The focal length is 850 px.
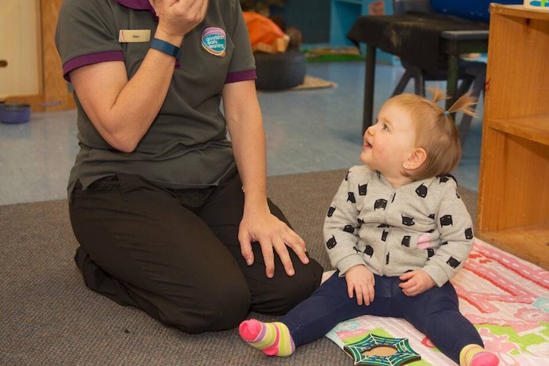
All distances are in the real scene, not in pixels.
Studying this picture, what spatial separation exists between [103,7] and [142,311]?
73cm

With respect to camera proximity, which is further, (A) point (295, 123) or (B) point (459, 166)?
(A) point (295, 123)

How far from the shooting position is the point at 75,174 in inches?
85.0

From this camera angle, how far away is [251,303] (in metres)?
2.05

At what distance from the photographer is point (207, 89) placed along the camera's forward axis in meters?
2.13

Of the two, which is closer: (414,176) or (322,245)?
(414,176)

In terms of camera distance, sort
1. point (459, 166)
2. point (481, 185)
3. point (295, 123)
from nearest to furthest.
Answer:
point (481, 185) → point (459, 166) → point (295, 123)

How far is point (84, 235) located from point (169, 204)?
0.22 metres

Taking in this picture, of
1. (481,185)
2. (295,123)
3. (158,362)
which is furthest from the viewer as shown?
(295,123)

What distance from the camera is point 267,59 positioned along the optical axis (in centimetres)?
502

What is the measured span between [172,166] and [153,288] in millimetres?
306

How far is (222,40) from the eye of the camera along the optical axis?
6.91ft

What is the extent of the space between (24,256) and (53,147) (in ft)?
4.41

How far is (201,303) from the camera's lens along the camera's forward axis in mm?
1938

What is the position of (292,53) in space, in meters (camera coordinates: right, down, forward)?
(0.11, -0.78, 5.13)

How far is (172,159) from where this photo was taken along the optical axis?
6.94ft

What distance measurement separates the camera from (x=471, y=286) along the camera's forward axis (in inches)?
89.3

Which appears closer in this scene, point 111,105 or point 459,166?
point 111,105

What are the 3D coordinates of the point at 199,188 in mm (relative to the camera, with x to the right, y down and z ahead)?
(-187, 13, 2178)

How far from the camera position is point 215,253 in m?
2.01

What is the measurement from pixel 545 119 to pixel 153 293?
1274 mm

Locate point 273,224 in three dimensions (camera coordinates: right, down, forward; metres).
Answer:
(0.00, 0.10, 2.12)

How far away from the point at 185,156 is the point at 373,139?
0.47 metres
